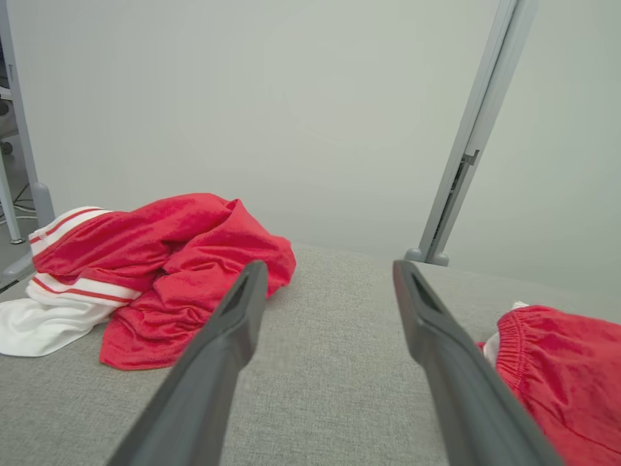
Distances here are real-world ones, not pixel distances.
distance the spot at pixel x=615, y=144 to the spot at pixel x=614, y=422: 748 millimetres
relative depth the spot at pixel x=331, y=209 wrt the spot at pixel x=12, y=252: -250 millimetres
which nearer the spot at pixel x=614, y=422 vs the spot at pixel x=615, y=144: the spot at pixel x=614, y=422
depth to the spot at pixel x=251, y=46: 637 millimetres
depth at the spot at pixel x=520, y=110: 629 millimetres
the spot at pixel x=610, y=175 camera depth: 659 millimetres
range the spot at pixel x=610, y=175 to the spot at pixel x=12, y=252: 1659 millimetres
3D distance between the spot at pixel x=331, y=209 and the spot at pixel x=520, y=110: 455 millimetres
